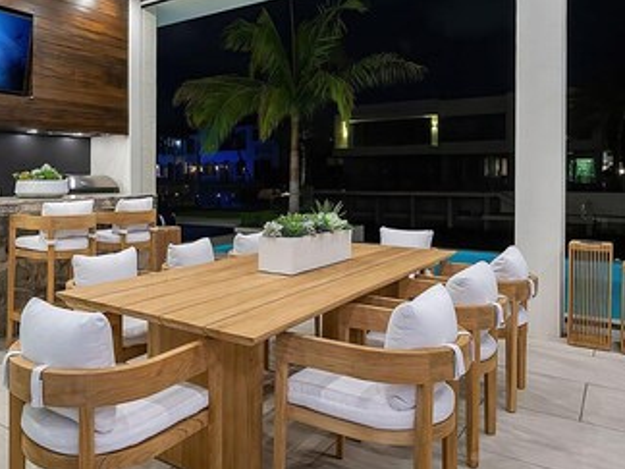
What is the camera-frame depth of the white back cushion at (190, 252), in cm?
317.4
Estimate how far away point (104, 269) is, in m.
2.695
